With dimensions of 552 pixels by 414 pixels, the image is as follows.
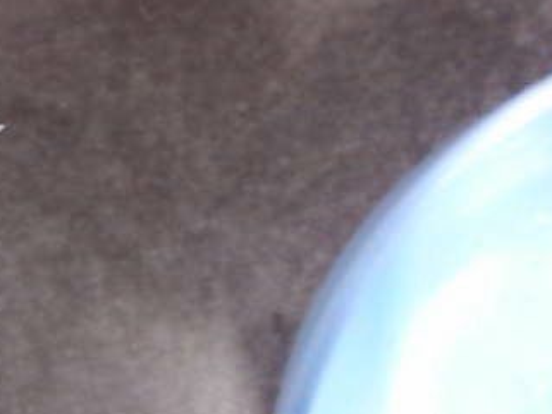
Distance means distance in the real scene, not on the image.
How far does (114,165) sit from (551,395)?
0.326 feet

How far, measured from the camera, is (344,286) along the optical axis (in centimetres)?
12.2

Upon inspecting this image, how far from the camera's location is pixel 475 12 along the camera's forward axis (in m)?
0.157

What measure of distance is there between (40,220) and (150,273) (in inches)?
0.88

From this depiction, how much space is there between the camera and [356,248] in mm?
123

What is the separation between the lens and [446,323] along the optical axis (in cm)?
15.6

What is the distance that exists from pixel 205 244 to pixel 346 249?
1.06 inches

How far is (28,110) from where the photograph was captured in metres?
0.143

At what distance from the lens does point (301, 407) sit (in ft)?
0.372

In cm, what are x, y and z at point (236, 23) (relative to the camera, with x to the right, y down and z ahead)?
(-0.7, -3.4, 14.9)

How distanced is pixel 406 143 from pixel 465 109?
1.4cm

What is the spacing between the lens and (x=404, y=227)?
124mm

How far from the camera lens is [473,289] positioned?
6.17 inches

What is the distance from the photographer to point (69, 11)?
0.144m

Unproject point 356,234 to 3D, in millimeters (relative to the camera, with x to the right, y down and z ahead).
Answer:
(15, 5, 146)

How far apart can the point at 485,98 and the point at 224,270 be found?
0.206 feet

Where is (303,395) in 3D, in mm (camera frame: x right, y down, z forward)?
(4, 28, 115)
